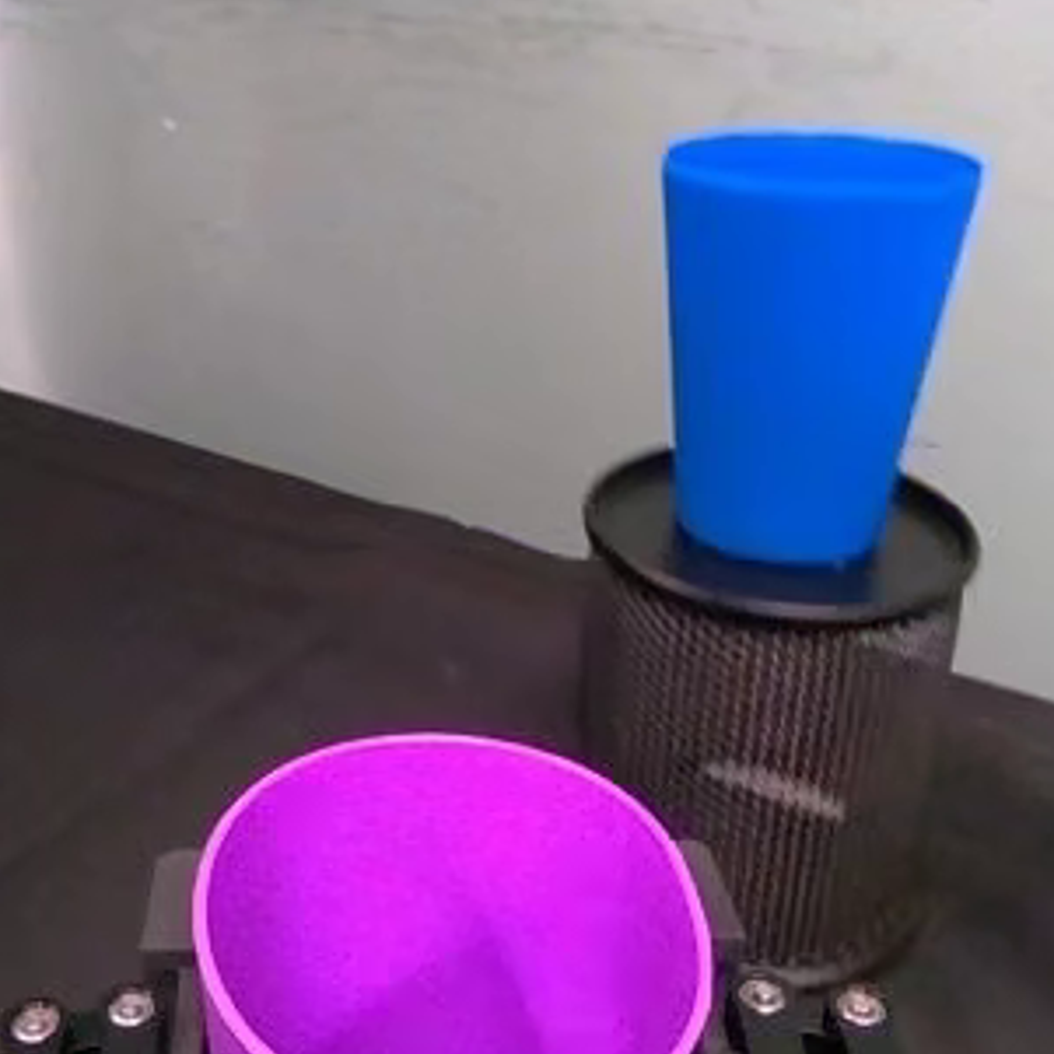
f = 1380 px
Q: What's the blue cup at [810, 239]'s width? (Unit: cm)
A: I'd say 4.9 cm.
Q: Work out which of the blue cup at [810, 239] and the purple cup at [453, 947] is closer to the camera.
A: I'd say the purple cup.
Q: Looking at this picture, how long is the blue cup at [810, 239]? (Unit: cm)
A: It's 9.6 cm long.
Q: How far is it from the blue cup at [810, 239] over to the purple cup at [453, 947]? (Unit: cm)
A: Just about 15.3 cm.
